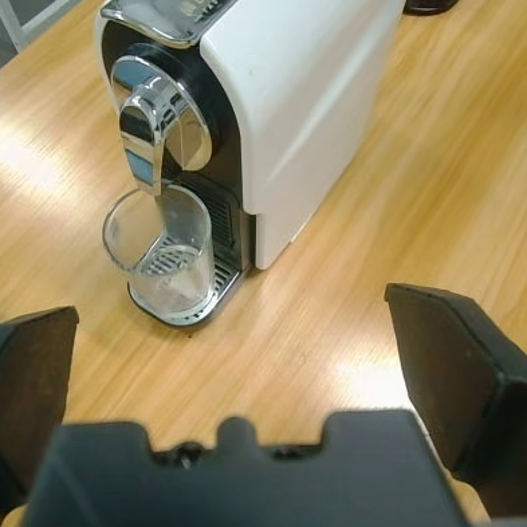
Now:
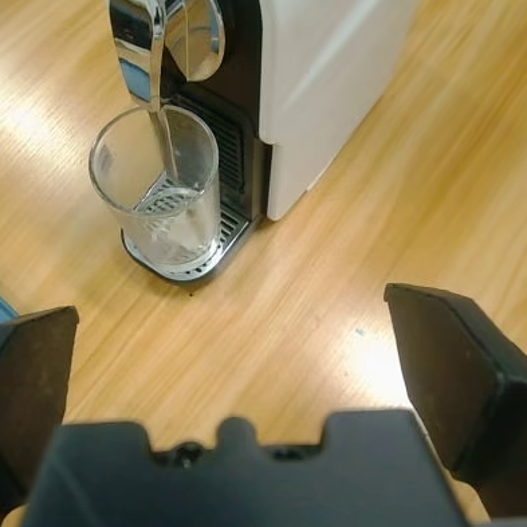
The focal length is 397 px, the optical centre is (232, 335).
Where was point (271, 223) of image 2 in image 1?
[259, 272]
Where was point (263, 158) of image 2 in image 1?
[248, 223]
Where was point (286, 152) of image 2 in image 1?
[268, 216]
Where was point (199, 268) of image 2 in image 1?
[196, 314]
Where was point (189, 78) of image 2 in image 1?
[184, 168]
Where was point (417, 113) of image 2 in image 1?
[386, 170]
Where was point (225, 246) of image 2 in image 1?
[220, 293]
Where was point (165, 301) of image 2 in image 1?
[167, 343]
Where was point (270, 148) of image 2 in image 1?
[253, 217]
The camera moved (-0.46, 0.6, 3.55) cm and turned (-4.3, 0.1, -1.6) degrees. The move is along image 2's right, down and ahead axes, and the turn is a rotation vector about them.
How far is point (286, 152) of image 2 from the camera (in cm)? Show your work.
Match in image 1: (268, 216)
Lens distortion: small
Without the rotation = (268, 216) rotated by (4.3, -0.1, 1.6) degrees = (272, 184)
Disparity in y = 184 − 152 = 32 px
Pixels from centre = 184 − 335 = -151 px
Depth = (focal length × move down − pixels from centre × move ahead) / disparity = (397 × 0.6 − (-151) × 3.55) / 32 = (238.2 − (-536.05)) / 32 = 774.25 / 32 = 24.2 cm
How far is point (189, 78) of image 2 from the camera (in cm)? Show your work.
Match in image 1: (184, 168)
Lens distortion: small
Without the rotation = (184, 168) rotated by (4.3, -0.1, 1.6) degrees = (187, 130)
Disparity in y = 130 − 78 = 52 px
Pixels from centre = 130 − 335 = -205 px
Depth = (focal length × move down − pixels from centre × move ahead) / disparity = (397 × 0.6 − (-205) × 3.55) / 52 = (238.2 − (-727.75)) / 52 = 965.95 / 52 = 18.6 cm
